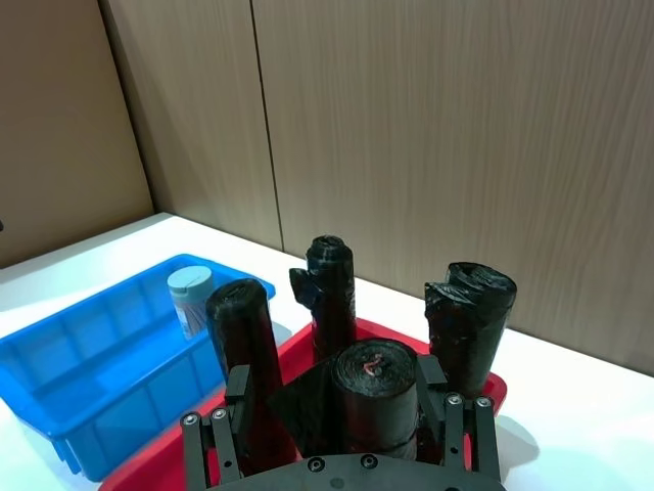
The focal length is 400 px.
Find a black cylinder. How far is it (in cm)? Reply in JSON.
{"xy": [468, 307], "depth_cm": 25.5}
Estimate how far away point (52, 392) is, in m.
0.422
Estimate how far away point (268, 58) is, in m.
0.549
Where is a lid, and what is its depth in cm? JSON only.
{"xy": [189, 283], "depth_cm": 44.4}
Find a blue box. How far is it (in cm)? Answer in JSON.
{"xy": [103, 373], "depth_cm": 44.2}
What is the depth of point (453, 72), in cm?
40.0
